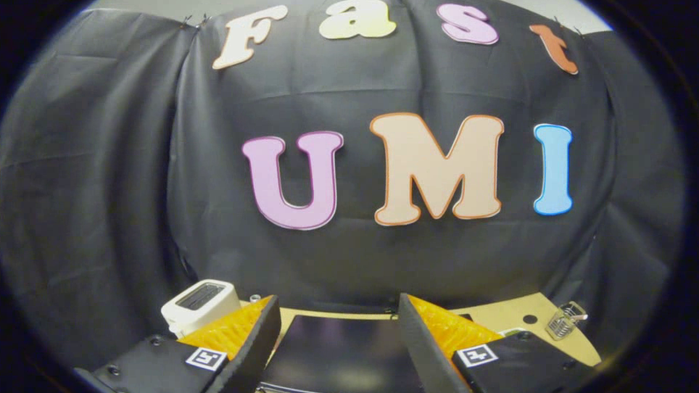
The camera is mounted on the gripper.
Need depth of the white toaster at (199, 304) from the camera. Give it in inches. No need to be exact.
17
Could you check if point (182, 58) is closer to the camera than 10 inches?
No.
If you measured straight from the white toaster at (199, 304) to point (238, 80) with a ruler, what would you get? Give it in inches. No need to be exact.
30
